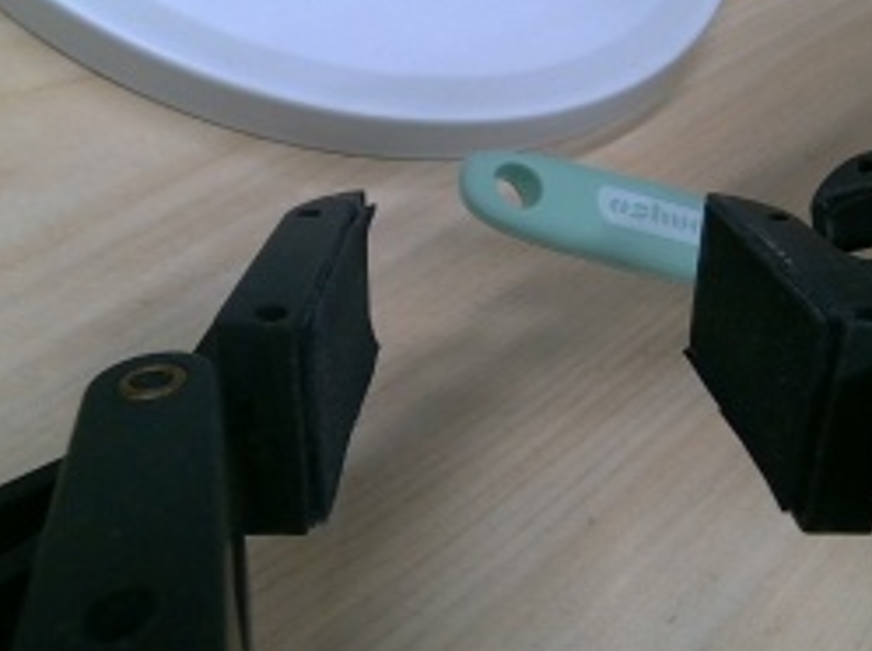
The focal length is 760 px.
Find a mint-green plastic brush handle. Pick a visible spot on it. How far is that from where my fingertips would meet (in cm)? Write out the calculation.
Where the fingertips would meet: pixel (554, 269), depth ≈ 11.2 cm
Mint-green plastic brush handle: pixel (614, 218), depth ≈ 12.0 cm
Forward = object depth − fingertip depth = 12.0 − 11.2 = 0.8 cm
Right of the fingertips ≈ 1.0 cm
Down from the fingertips ≈ -0.8 cm
Distance = √(forward² + right² + down²) = √(0.8² + 1.0² + (-0.8)²) = 1.5 cm
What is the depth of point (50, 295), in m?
0.12
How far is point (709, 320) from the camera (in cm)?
10.0
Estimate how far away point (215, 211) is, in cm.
13.6
